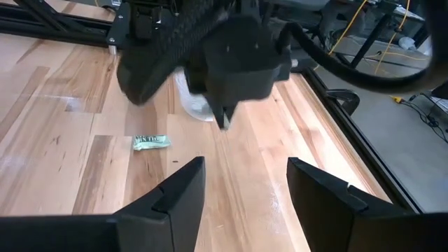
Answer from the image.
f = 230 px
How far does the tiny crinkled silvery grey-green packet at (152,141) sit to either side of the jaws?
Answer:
left 10.7 cm
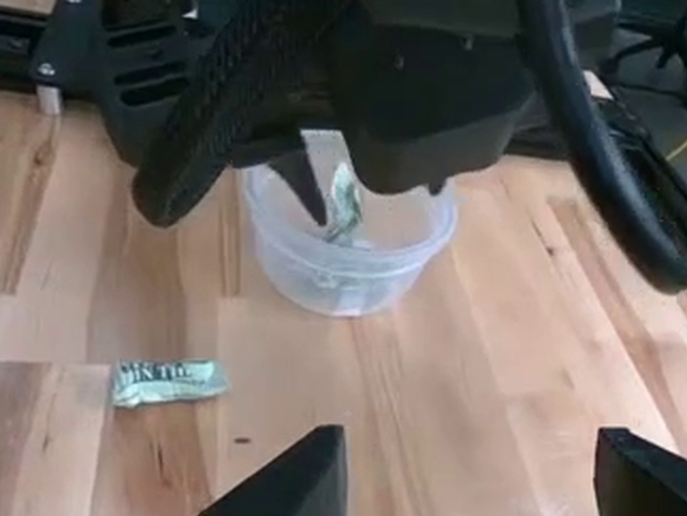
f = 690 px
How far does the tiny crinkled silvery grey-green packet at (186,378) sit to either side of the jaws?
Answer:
left 10.8 cm
